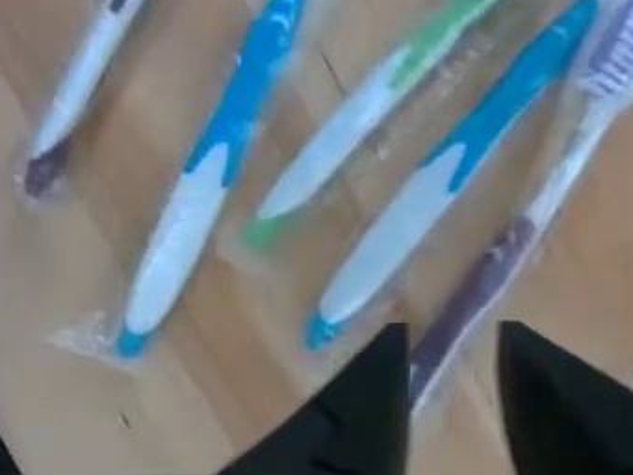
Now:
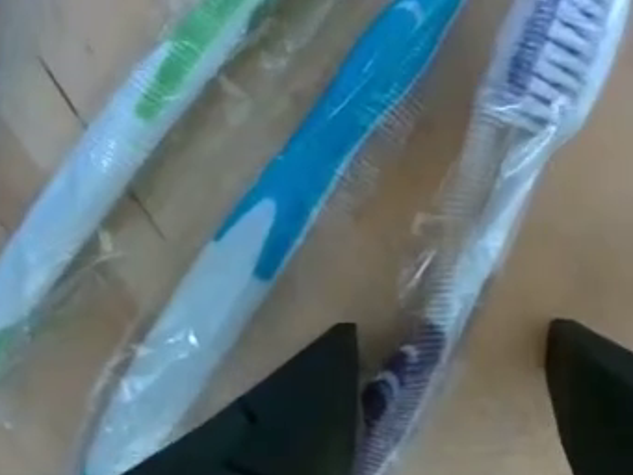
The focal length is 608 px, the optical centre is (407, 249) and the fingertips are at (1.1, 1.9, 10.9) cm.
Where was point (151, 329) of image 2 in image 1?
[377, 219]
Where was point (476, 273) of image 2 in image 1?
[560, 188]
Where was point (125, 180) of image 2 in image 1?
[373, 126]
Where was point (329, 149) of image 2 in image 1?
[501, 114]
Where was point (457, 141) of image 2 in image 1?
[556, 103]
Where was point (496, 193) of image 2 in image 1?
[578, 137]
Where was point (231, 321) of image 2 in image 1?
[425, 218]
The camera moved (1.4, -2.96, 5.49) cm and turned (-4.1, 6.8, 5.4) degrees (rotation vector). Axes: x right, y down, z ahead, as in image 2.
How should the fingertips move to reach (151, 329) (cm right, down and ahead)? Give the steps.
Same point in image 1: (377, 219)
Lens distortion: small
Without the rotation = (377, 219) rotated by (4.1, -6.8, -5.4) degrees = (299, 181)
Parallax in x = 299 - 151 = 148 px
Pixels from centre = 299 - 407 = -108 px
Depth = (focal length * move right - pixels from centre * move ahead) / parallax = (608 * 1.4 - (-108) * 5.49) / 148 = (851.2 - (-592.92)) / 148 = 1444.12 / 148 = 9.8 cm
Right of the camera = (x - centre x) * depth / focal length = (151 - 407) * 9.8 / 608 = -4.1 cm
Down from the camera = (y - centre y) * depth / focal length = (329 - 249) * 9.8 / 608 = 1.3 cm
Offset = (right, down, depth) - fingertips = (-4.1, 1.3, 9.8) - (1.1, 1.9, 10.9) = (-5.2, -0.6, -1.1) cm
Is that point where the fingertips would close? no
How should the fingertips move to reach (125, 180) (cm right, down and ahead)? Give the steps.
Same point in image 1: (373, 126)
Lens distortion: small
Without the rotation = (373, 126) rotated by (4.1, -6.8, -5.4) degrees = (285, 85)
Parallax in x = 285 - 125 = 160 px
Pixels from centre = 285 - 407 = -122 px
Depth = (focal length * move right - pixels from centre * move ahead) / parallax = (608 * 1.4 - (-122) * 5.49) / 160 = (851.2 - (-669.78)) / 160 = 1520.98 / 160 = 9.5 cm
Right of the camera = (x - centre x) * depth / focal length = (125 - 407) * 9.5 / 608 = -4.4 cm
Down from the camera = (y - centre y) * depth / focal length = (180 - 249) * 9.5 / 608 = -1.1 cm
Offset = (right, down, depth) - fingertips = (-4.4, -1.1, 9.5) - (1.1, 1.9, 10.9) = (-5.5, -3.0, -1.4) cm
Is that point where the fingertips would close? no
